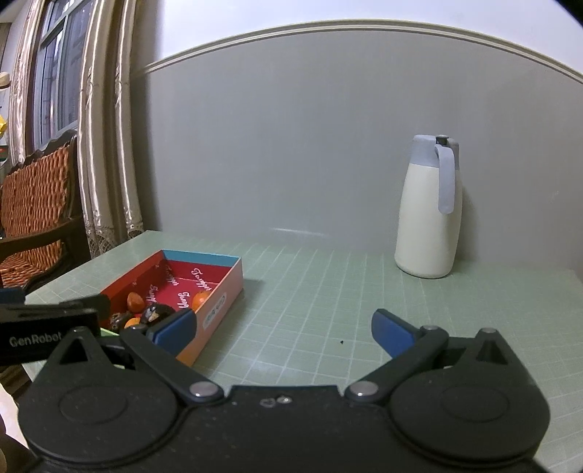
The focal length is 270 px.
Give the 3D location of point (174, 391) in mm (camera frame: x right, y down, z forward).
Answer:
(-27, 35, 55)

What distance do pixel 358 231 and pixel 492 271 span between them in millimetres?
339

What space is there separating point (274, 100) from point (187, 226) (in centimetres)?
45.1

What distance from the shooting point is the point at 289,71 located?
0.547 meters

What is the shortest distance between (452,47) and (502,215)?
1.334ft

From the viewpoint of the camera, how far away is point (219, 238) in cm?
73.6

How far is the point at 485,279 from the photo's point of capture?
447 millimetres

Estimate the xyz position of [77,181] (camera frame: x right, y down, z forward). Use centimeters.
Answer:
(-74.8, -24.1, 74.4)

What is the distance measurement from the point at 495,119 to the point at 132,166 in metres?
1.003

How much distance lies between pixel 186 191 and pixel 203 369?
1.955ft

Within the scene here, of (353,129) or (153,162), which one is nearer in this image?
(353,129)

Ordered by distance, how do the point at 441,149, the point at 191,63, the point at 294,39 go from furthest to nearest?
the point at 191,63 > the point at 294,39 > the point at 441,149

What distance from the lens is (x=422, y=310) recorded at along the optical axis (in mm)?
382

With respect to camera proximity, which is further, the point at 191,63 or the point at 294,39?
the point at 191,63

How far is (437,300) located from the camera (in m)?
0.403

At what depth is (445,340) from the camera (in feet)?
0.251

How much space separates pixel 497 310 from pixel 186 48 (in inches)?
39.70

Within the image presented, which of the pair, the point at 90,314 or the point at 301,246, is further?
the point at 301,246

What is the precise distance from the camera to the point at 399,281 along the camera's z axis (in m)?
0.473

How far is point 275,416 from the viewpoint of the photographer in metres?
0.048

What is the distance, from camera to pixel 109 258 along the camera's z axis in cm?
58.4

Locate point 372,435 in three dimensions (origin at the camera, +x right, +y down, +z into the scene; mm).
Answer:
(17, 36, 41)

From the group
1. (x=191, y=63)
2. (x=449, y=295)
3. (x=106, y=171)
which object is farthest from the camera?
(x=106, y=171)
